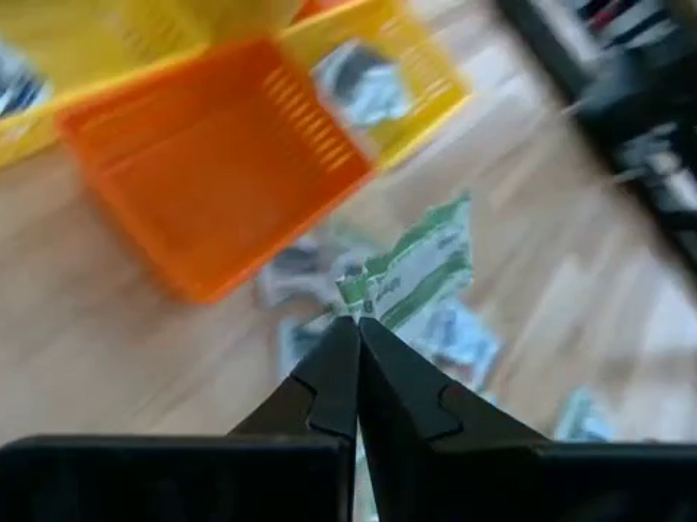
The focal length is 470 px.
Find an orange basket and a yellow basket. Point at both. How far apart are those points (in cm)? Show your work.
Orange basket: at (223, 161), depth ~ 31.1 cm
Yellow basket: at (378, 22), depth ~ 39.6 cm
Gap across the image ~ 17.8 cm
Depth gap = 39.6 - 31.1 = 8.5 cm
Distance = sqrt(gap across the image**2 + depth gap**2) = sqrt(17.8**2 + 8.5**2) = 19.7 cm
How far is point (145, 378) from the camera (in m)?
0.248
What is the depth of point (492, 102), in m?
0.513
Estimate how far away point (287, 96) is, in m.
0.309
